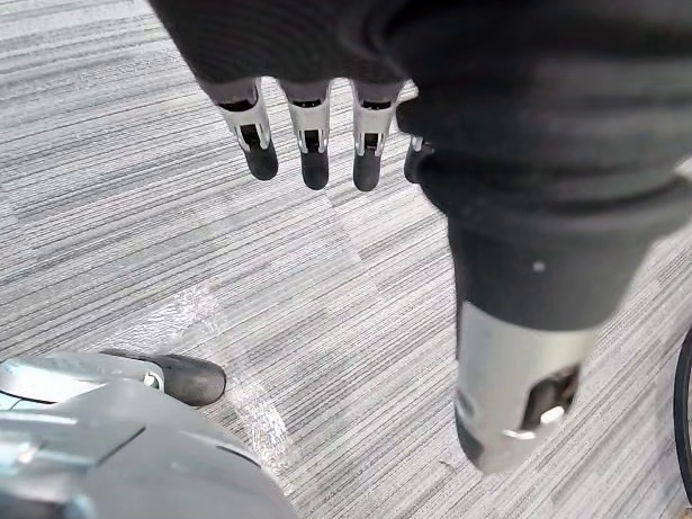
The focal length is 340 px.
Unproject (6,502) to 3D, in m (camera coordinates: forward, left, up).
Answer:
(0.132, 0.137, -0.098)

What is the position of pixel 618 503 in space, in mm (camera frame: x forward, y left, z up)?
(717, -598, -536)

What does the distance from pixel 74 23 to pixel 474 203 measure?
2.527 ft

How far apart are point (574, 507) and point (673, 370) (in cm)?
44.8

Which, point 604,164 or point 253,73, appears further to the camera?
point 253,73

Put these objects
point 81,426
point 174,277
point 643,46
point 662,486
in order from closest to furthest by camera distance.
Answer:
point 643,46 → point 81,426 → point 174,277 → point 662,486

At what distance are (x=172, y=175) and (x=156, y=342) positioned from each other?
10.52 inches

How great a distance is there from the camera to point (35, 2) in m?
0.544

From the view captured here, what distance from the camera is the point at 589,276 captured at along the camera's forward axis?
6.1 centimetres

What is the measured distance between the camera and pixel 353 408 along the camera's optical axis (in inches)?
22.97

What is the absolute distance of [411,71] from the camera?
0.062 metres

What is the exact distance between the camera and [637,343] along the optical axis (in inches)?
31.99

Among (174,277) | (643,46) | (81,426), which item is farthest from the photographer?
(174,277)

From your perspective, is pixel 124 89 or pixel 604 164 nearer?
pixel 604 164

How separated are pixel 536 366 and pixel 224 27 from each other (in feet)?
0.318

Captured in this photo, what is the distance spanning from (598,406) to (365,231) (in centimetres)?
65.9

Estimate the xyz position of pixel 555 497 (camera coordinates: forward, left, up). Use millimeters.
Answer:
(676, -428, -486)

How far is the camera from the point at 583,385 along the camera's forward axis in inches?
29.19

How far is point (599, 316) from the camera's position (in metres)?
0.068

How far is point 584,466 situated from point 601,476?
0.054m

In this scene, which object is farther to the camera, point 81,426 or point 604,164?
point 81,426

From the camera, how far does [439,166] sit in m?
0.070

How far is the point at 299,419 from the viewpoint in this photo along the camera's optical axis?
1.820 ft
